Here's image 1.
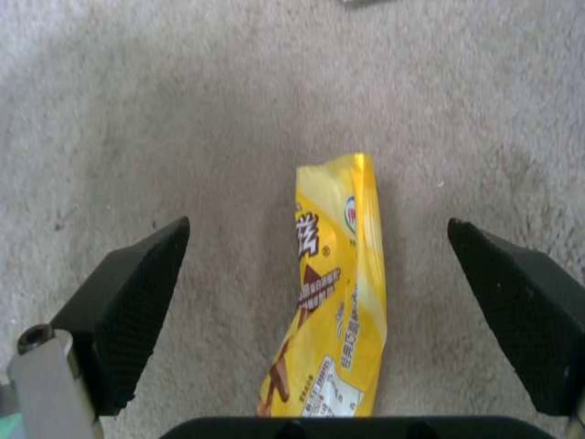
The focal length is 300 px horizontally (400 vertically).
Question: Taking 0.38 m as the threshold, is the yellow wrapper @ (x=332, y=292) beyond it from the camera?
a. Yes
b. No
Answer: b

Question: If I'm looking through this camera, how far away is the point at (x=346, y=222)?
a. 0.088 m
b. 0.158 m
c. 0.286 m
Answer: b

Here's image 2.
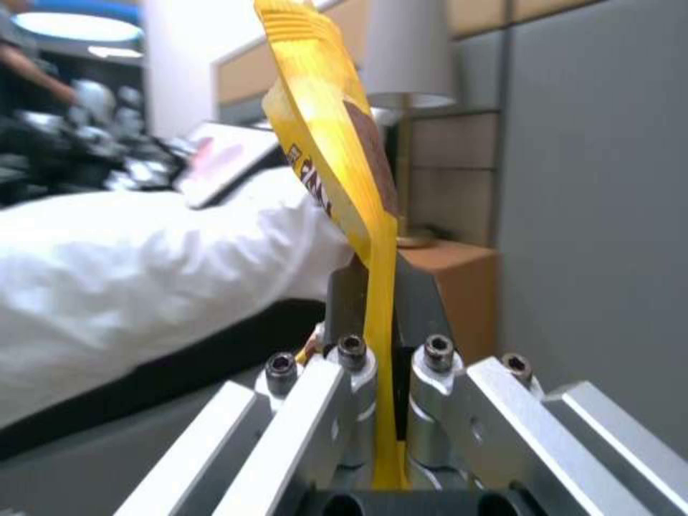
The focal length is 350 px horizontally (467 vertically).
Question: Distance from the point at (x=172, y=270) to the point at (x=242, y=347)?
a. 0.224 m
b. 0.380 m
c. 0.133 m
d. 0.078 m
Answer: a

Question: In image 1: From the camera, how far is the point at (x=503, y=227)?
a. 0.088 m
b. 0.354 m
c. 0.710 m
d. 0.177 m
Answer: d

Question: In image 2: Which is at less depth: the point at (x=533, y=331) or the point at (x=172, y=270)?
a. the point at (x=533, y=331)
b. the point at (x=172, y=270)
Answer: b

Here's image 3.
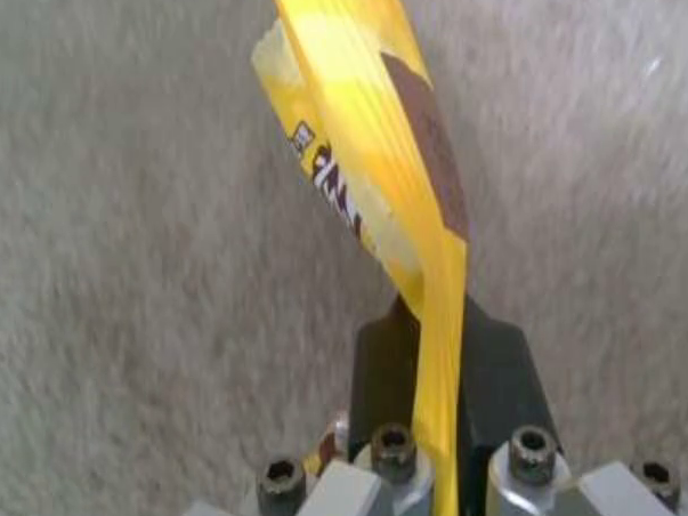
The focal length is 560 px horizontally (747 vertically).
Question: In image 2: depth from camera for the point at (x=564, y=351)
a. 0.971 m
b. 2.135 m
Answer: a

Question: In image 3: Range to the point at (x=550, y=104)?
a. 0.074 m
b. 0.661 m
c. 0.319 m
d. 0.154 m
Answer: d

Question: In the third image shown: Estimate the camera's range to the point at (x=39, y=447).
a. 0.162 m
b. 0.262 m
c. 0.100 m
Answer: a

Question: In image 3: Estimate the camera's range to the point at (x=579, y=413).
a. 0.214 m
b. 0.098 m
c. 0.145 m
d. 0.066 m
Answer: c

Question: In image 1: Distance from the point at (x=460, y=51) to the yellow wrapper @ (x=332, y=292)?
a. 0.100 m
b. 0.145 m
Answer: b

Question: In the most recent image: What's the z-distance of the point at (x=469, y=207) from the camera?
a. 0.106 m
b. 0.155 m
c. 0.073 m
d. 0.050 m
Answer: b

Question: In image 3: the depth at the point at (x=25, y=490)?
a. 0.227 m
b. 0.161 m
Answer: b

